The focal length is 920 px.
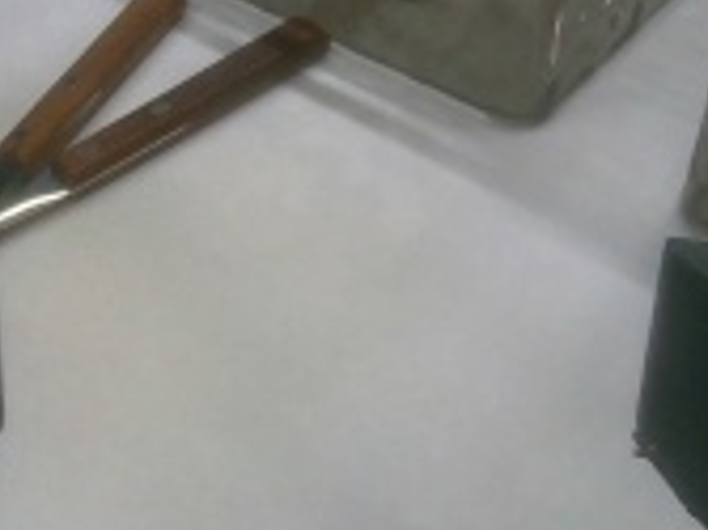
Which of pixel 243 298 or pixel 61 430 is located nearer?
pixel 61 430

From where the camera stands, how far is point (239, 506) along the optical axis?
19.9 centimetres

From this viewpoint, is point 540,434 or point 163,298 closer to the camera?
point 540,434

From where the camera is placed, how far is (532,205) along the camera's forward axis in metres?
0.254

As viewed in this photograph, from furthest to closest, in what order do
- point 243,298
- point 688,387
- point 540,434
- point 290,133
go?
point 290,133, point 243,298, point 540,434, point 688,387

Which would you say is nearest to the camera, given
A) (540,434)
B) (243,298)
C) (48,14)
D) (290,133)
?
(540,434)

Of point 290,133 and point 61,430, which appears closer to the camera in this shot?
point 61,430

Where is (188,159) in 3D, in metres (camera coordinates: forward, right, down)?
(0.271, -0.050, -0.032)

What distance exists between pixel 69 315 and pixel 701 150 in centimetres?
16.1

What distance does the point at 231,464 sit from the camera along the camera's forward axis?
20.5 cm

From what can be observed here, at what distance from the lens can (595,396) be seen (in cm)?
21.5

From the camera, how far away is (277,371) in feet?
0.725

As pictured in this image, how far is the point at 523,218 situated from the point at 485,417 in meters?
0.062

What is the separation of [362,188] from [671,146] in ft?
0.283

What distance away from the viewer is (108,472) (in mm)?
204

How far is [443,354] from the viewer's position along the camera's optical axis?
22.3cm

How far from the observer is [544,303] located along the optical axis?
0.233 metres

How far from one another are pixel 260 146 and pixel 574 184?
0.293ft

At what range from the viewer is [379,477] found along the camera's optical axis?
0.666ft

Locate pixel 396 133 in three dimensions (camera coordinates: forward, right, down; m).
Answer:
(0.275, 0.012, -0.039)

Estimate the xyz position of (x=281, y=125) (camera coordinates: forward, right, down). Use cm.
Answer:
(27.9, -2.3, -4.3)

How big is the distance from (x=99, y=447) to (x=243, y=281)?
5.7 centimetres

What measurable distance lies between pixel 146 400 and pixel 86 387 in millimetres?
16
